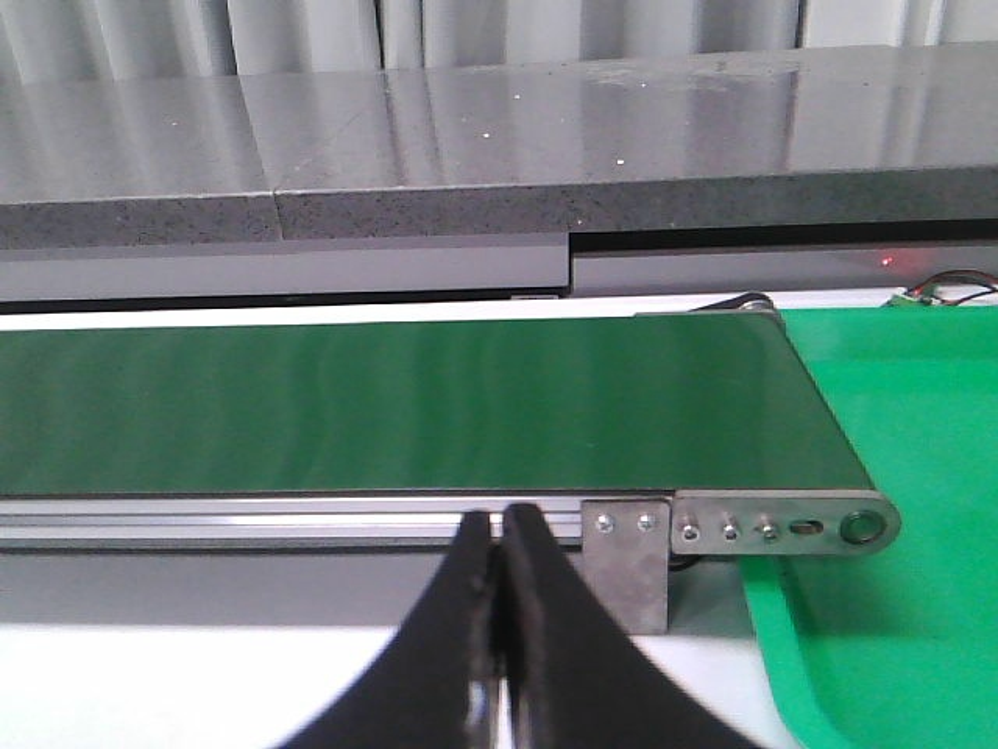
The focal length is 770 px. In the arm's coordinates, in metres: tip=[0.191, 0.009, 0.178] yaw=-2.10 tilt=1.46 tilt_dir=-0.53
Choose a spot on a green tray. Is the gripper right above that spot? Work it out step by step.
Green tray: pixel (891, 420)
Spot straight below the gripper: below the image
Error right in the image ≈ 0.213 m
Error up in the image ≈ 0.285 m
Image right, in the arm's axes = (cos(yaw), sin(yaw)) = (cos(-2.10), sin(-2.10)) = (-0.505, -0.863)
Image up, in the arm's axes = (-sin(yaw), cos(yaw)) = (0.863, -0.505)
Move = error right × image right + error up × image up = 0.213 × (-0.505, -0.863) + 0.285 × (0.863, -0.505) = (0.138, -0.328) m
Target = tip + move = (0.191, 0.009) + (0.138, -0.328) = (0.329, -0.319) m
Distance to move = √(0.138² + (-0.328)²) = 0.356 m
Lined up (within 0.02 m)? 0.356 ≥ 0.02, so no
